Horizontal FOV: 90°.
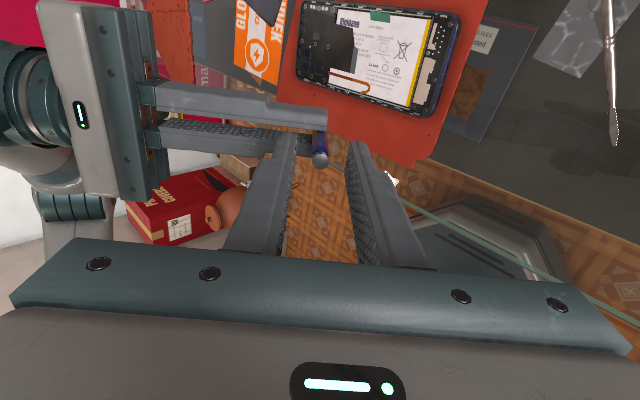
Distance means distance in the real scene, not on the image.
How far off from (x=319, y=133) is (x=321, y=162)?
4.1 centimetres

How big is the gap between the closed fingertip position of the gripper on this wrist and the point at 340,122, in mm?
134

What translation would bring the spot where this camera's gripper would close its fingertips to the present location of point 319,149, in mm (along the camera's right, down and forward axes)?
(-1, -3, -4)

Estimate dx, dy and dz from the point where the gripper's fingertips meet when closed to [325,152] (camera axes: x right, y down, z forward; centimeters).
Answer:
(0.3, -0.1, -0.3)

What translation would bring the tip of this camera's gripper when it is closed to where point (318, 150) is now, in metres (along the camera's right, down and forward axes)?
(-0.002, -0.002, -0.005)

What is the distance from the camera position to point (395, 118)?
0.284 meters

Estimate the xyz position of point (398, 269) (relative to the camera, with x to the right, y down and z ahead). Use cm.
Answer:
(2.0, 1.8, 8.1)

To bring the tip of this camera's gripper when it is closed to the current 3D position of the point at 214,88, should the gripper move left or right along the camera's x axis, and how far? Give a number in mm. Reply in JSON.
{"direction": "left", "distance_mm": 77}

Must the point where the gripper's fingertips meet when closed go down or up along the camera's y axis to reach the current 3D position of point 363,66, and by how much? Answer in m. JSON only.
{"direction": "up", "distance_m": 0.089}

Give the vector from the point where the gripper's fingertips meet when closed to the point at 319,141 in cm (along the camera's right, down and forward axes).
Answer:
(-0.1, -1.0, 0.7)

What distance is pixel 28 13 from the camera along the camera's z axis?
1309mm

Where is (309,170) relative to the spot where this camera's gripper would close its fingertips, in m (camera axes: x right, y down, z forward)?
(-0.059, -0.134, 1.564)

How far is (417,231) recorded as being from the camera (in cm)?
108.2

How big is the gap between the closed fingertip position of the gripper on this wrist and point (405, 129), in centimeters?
10.9

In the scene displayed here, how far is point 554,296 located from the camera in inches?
3.14

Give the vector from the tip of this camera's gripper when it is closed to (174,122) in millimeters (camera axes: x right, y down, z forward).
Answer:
(-109, -28, 31)

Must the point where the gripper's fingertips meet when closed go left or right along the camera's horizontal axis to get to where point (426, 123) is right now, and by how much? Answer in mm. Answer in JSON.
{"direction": "right", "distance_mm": 88}

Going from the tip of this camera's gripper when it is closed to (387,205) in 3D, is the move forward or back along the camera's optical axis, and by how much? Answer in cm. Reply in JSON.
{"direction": "back", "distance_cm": 7.5}
